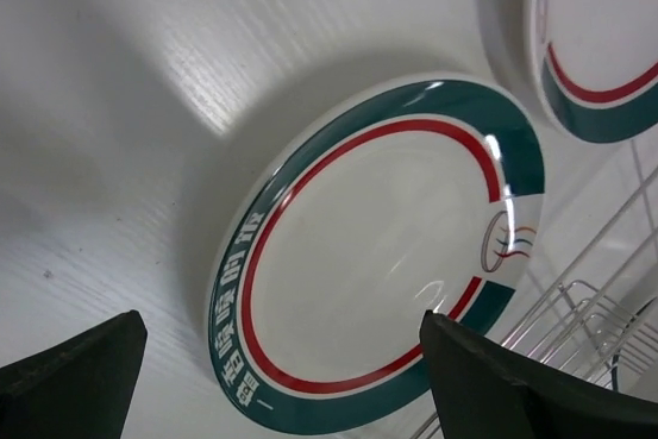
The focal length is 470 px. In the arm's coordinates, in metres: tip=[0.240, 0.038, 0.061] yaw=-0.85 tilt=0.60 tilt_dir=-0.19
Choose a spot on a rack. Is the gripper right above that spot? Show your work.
Rack: pixel (590, 327)
Going straight down, the gripper lands at: (230, 262)
Error right in the picture ≈ 0.339 m
Error up in the picture ≈ -0.172 m
Picture right, in the arm's axes = (cos(yaw), sin(yaw)) = (cos(-0.85), sin(-0.85)) = (0.660, -0.751)
Picture up, in the arm's axes = (-sin(yaw), cos(yaw)) = (0.751, 0.660)
Move = error right × picture right + error up × picture up = 0.339 × (0.660, -0.751) + (-0.172) × (0.751, 0.660) = (0.095, -0.368) m
New position = tip + move = (0.240, 0.038) + (0.095, -0.368) = (0.335, -0.330) m
Distance to move = √(0.095² + (-0.368)²) = 0.380 m
Lined up (within 0.02 m)? 0.380 ≥ 0.02, so no
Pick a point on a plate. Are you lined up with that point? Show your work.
Plate: pixel (395, 213)
Going straight down, the gripper lands at: (230, 262)
Error right in the picture ≈ 0.092 m
Error up in the picture ≈ -0.005 m (as if seen from straight overhead; perspective puts the point's pixel above the landing spot)
Picture right, in the arm's axes = (cos(yaw), sin(yaw)) = (cos(-0.85), sin(-0.85)) = (0.660, -0.751)
Picture up, in the arm's axes = (-sin(yaw), cos(yaw)) = (0.751, 0.660)
Move = error right × picture right + error up × picture up = 0.092 × (0.660, -0.751) + (-0.005) × (0.751, 0.660) = (0.057, -0.072) m
New position = tip + move = (0.240, 0.038) + (0.057, -0.072) = (0.297, -0.034) m
Distance to move = √(0.057² + (-0.072)²) = 0.092 m
Lined up (within 0.02 m)? 0.092 ≥ 0.02, so no
